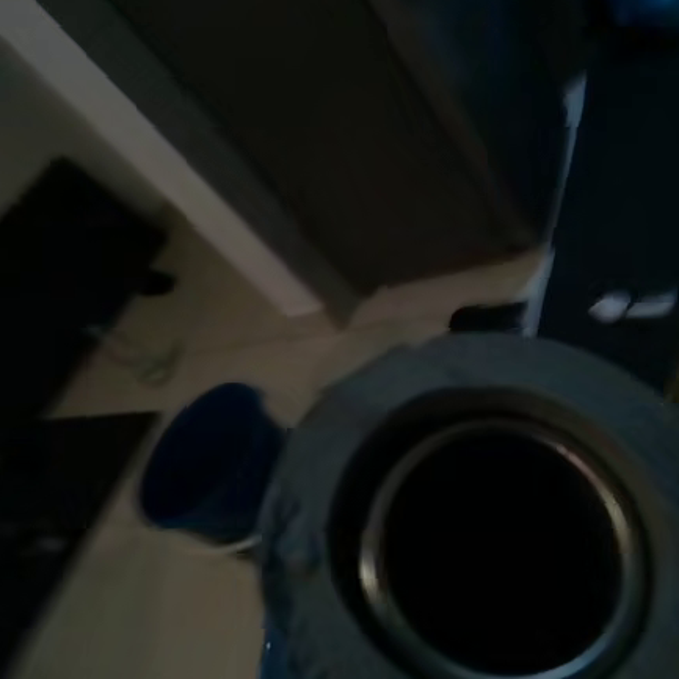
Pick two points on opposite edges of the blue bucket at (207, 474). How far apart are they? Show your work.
Real size ≈ 24.2 cm
Endpoints: (190, 530), (237, 384)
Size in the image = sqrt((237 - 190)^2 + (530 - 384)^2) = 153 px
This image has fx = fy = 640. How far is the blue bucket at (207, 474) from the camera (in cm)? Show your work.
Distance = focal length * real size / size in the image = 640 * 24.2 / 153 = 101.2 cm
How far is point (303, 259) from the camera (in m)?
1.337
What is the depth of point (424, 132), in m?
1.070
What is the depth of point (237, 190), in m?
1.213
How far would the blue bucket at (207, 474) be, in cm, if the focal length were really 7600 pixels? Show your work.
Distance = focal length * real size / size in the image = 7600 * 24.2 / 153 = 1202.1 cm
